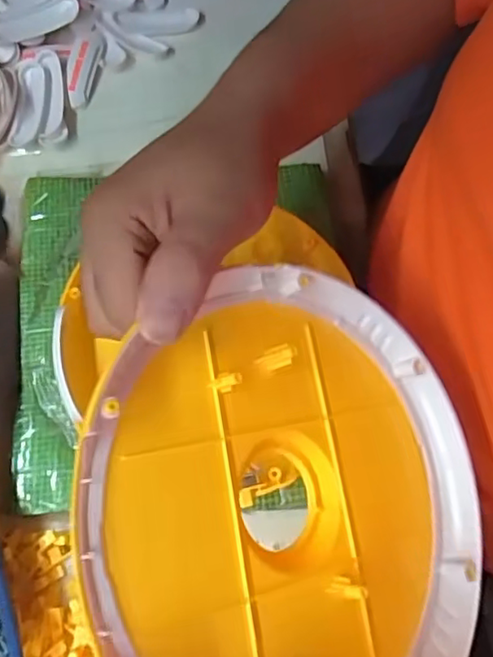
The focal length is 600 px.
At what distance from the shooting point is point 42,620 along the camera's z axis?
0.366 metres

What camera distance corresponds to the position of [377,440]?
28.9 centimetres

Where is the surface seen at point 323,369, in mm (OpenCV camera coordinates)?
(33, 16, 279)

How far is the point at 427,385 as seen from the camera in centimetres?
29.4

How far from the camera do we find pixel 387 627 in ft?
0.876

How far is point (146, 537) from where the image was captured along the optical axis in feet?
0.706

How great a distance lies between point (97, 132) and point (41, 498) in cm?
26.7

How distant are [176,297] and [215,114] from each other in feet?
0.311

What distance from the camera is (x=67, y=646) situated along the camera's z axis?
361 millimetres

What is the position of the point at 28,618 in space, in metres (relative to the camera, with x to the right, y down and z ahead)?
(-0.128, 0.163, 0.365)

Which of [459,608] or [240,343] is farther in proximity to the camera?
[459,608]

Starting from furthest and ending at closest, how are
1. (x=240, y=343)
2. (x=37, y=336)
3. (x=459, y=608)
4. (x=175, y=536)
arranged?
(x=37, y=336), (x=459, y=608), (x=240, y=343), (x=175, y=536)

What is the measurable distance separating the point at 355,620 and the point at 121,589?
3.95 inches

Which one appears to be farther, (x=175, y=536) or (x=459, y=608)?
(x=459, y=608)

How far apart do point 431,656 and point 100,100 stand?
40.8 centimetres

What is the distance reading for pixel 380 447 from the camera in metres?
0.290

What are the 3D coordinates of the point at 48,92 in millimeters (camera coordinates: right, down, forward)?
(-156, -187, 437)

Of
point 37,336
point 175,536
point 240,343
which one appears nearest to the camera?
point 175,536

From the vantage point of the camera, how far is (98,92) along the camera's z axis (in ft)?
1.478

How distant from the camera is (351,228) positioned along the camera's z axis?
0.446 meters

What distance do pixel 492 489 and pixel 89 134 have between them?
0.357 meters

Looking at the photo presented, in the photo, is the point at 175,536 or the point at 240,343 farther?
the point at 240,343

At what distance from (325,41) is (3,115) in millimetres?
258
